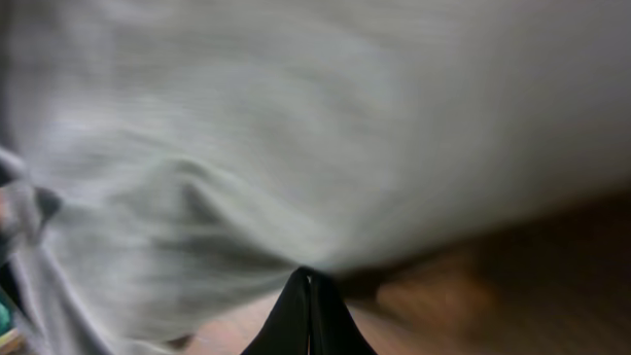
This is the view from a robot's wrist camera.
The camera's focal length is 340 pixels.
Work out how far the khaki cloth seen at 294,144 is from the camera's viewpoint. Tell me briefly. Roughly 3.4 inches.
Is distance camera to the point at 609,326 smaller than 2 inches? no
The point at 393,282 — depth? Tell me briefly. That's 3.4 inches.
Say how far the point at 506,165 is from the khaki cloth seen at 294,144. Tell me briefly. My estimate is 1.9 inches.
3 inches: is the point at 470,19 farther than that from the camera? no
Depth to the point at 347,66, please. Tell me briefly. 3.0 inches from the camera.
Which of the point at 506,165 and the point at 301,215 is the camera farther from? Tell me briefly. The point at 301,215 is the more distant one.
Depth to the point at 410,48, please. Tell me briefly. Roughly 2.7 inches.
